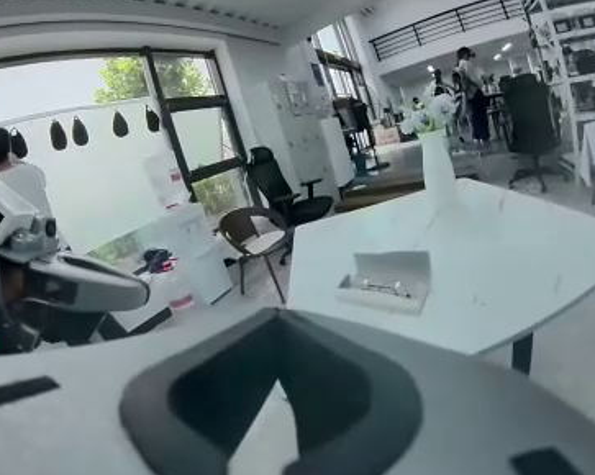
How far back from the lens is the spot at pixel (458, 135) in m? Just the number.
3.83
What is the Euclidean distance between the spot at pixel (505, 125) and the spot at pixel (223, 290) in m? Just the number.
3.55
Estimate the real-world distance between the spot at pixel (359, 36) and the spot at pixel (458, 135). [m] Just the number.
2.66
